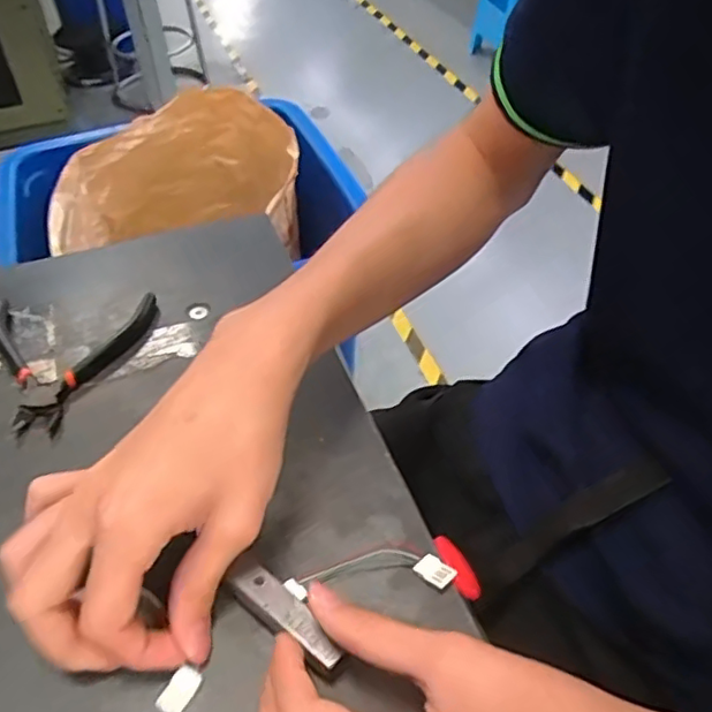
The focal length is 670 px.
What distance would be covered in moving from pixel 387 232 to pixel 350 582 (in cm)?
18.7

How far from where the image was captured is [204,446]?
26.7 cm

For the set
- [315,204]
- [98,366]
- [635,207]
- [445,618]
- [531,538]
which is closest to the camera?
[445,618]

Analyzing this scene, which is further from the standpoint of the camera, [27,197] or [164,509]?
[27,197]

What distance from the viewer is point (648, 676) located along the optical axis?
1.274 feet

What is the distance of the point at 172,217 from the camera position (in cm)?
107.3

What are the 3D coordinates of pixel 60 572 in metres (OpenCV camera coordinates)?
(-0.117, 0.086, 0.257)

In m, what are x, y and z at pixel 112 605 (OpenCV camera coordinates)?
(-0.093, 0.095, 0.247)

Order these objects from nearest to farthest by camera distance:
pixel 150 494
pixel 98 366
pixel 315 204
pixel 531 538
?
1. pixel 150 494
2. pixel 98 366
3. pixel 531 538
4. pixel 315 204

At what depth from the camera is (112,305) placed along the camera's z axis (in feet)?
1.491

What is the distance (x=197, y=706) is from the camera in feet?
0.879

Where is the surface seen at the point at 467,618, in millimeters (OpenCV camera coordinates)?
(50, 118, 298)

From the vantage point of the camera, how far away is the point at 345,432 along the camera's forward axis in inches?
14.65

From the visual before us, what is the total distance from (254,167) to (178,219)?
0.150 m

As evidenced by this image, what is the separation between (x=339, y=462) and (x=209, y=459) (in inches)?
4.16

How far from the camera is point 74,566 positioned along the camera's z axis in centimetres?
25.9

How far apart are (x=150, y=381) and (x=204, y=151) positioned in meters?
0.729

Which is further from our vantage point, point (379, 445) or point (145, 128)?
point (145, 128)

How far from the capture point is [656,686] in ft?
1.260

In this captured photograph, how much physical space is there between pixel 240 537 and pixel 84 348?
8.18 inches

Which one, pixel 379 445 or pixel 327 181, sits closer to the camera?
pixel 379 445

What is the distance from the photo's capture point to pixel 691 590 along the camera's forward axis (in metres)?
0.384

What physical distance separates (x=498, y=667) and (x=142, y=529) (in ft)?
0.454
